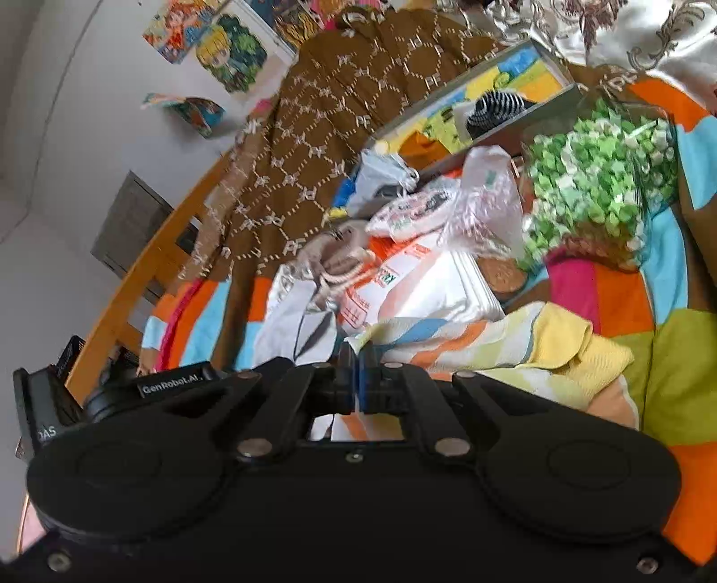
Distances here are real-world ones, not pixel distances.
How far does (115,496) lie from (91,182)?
199.0 centimetres

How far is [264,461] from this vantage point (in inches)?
2.10

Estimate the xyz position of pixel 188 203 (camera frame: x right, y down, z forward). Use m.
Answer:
(-0.536, -0.245, 0.904)

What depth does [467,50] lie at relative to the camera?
45.8 cm

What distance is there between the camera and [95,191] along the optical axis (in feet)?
4.371

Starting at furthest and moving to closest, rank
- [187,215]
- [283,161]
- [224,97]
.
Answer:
[224,97]
[187,215]
[283,161]

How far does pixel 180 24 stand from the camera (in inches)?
33.90

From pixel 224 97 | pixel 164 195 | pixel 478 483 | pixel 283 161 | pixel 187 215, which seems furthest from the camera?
pixel 164 195

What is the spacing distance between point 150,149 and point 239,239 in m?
1.200

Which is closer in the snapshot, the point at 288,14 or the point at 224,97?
the point at 288,14

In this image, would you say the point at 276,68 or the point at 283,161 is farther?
the point at 276,68

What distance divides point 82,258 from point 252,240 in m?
1.933

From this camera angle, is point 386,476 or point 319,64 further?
point 319,64

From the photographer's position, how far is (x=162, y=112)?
3.664ft

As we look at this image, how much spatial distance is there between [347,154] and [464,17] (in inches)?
17.66

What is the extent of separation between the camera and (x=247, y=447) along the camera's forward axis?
5.5cm

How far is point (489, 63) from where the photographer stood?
1.244 ft

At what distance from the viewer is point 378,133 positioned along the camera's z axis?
1.735 ft

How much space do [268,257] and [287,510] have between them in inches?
18.02

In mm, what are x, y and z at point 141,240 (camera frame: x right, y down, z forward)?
(-1248, -240, 1571)

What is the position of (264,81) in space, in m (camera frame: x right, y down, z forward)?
(-0.385, -0.786, 1.086)

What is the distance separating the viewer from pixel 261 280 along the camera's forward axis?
0.455 m

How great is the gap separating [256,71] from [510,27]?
1012mm
